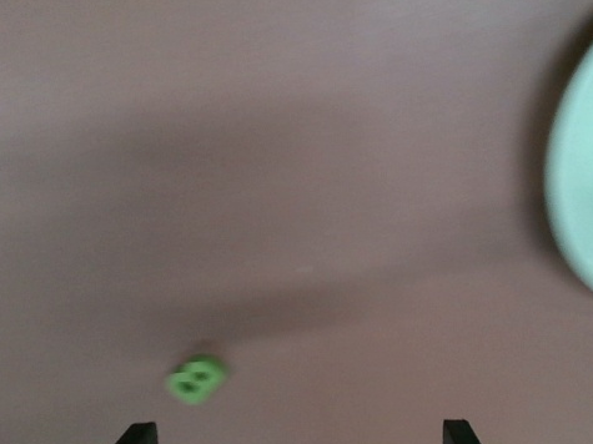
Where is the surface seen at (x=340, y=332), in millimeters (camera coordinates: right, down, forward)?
(28, 69, 298)

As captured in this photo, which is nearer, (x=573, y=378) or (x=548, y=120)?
(x=548, y=120)

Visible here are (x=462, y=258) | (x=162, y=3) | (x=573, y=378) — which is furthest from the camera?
(x=573, y=378)

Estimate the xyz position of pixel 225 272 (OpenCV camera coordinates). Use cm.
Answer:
(-4.1, 3.0, 28.7)

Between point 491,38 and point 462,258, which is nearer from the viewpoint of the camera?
point 491,38

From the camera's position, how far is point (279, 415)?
0.32 meters

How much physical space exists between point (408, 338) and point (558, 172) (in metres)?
0.13

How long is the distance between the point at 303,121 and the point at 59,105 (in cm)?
12.6

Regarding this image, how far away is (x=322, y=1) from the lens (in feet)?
0.80

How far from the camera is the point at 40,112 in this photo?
0.26 metres

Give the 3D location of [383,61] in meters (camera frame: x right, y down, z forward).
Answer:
(0.045, -0.083, 0.252)

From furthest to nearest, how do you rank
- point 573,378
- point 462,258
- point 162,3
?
point 573,378 → point 462,258 → point 162,3

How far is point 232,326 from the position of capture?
297 millimetres

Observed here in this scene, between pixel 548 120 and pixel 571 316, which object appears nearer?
pixel 548 120

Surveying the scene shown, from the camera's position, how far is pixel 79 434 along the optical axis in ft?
1.06

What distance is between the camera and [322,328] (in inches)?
11.69

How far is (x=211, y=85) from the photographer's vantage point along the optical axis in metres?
0.26

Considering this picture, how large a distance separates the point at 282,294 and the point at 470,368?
13.4cm

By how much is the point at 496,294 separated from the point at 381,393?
9.9cm

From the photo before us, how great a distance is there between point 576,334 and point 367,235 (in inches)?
6.14

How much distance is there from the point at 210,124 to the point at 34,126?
9.1 cm

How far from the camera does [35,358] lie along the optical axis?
1.001ft

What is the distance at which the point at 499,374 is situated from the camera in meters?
0.31
